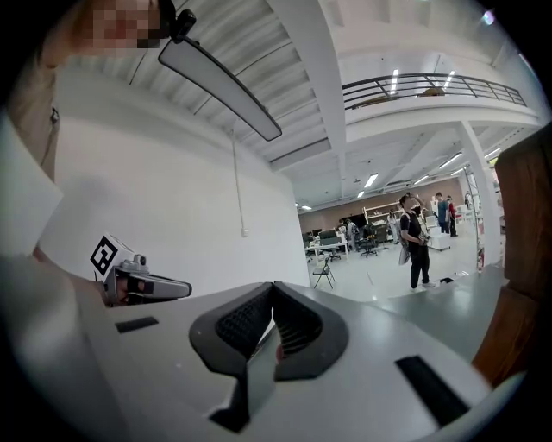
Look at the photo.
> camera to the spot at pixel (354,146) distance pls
1.73m.
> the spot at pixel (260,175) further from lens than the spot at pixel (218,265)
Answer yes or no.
Yes.
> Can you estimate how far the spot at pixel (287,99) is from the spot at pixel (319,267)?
4.63m.
